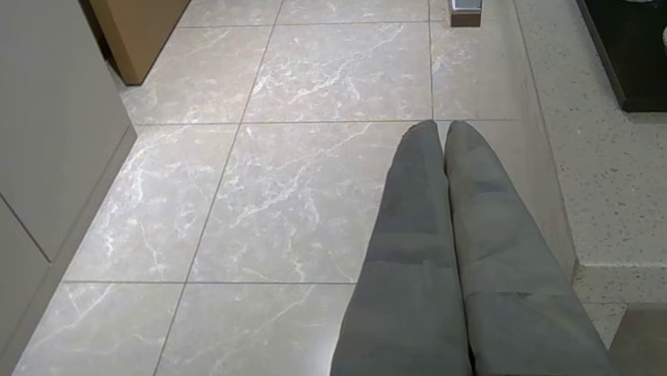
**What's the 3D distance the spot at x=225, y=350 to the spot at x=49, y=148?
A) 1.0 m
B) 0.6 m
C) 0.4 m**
B

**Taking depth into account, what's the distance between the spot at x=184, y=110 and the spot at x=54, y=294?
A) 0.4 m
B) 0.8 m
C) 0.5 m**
B

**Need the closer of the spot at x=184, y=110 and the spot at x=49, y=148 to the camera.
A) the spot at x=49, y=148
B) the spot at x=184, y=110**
A

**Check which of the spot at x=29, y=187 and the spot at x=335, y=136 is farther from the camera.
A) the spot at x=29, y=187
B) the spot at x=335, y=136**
B

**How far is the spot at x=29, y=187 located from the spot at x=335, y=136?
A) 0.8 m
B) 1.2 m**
A

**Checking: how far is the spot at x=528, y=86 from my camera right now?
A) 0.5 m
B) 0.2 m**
A

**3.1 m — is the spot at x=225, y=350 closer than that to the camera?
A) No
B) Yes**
B

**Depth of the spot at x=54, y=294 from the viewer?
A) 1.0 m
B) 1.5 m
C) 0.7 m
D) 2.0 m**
B

